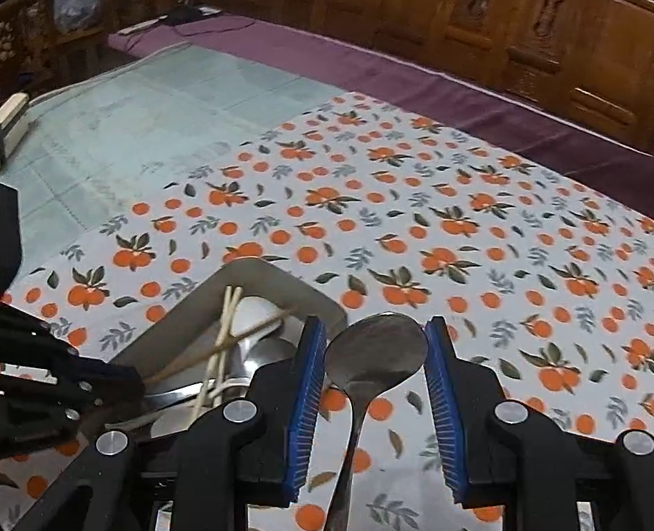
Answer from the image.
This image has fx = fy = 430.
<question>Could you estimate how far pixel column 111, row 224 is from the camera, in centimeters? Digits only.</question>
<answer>46.2</answer>
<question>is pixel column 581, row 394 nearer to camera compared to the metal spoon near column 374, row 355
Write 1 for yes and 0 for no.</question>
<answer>0</answer>
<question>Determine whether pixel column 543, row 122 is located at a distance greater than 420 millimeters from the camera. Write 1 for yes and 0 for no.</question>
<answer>1</answer>
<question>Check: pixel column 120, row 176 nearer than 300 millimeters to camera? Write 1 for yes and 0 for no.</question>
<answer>0</answer>
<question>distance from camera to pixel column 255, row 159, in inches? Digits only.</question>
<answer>22.5</answer>
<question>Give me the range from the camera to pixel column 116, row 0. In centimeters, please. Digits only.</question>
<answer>141.6</answer>
